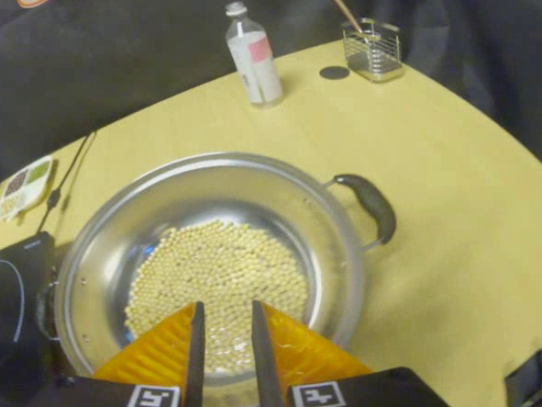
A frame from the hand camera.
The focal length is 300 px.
What's the z-distance of the surface at (x=75, y=198) from the camera? Use a full sentence. -> The surface at (x=75, y=198) appears at a camera distance of 16.4 inches.
What's the z-distance of the surface at (x=91, y=320) from the camera? Use a full sentence. -> The surface at (x=91, y=320) appears at a camera distance of 8.8 inches.
What's the z-distance of the surface at (x=226, y=325) from the camera? Use a full sentence. -> The surface at (x=226, y=325) appears at a camera distance of 9.9 inches.
What's the z-distance of the surface at (x=440, y=198) from the camera? Use a full sentence. -> The surface at (x=440, y=198) appears at a camera distance of 11.2 inches.
